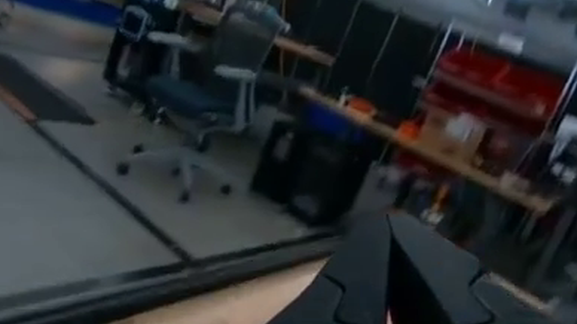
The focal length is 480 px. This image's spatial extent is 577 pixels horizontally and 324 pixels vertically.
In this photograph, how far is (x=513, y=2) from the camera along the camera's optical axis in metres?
3.918

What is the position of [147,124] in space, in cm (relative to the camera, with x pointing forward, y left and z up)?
(347.1, 95.3, 26.4)

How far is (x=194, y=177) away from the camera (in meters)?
2.873

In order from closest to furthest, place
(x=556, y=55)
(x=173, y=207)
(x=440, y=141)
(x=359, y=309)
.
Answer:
1. (x=359, y=309)
2. (x=173, y=207)
3. (x=440, y=141)
4. (x=556, y=55)

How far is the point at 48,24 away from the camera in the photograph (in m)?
4.085

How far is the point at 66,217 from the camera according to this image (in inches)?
79.98

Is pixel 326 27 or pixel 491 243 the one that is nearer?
pixel 491 243

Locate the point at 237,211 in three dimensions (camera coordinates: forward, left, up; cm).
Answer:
(269.0, 26.8, -27.0)

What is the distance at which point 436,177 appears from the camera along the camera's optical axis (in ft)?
9.588

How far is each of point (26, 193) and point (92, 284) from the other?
61.5cm

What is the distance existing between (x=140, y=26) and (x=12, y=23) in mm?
1314

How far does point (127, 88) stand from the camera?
3.600 metres

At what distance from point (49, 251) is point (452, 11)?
12.049 feet

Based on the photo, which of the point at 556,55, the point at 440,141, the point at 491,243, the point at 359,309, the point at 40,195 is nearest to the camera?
the point at 359,309

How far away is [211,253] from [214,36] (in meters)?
1.295

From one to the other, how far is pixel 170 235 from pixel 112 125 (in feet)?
4.172

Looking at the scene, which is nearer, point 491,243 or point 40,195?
point 40,195

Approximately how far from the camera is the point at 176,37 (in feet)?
9.647

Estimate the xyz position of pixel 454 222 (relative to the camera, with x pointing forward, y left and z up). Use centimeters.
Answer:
(284.4, -101.3, -36.8)

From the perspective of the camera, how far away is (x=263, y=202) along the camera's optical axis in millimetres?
2945

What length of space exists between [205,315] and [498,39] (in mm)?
4138

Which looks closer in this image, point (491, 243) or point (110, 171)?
point (110, 171)

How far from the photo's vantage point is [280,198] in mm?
3055
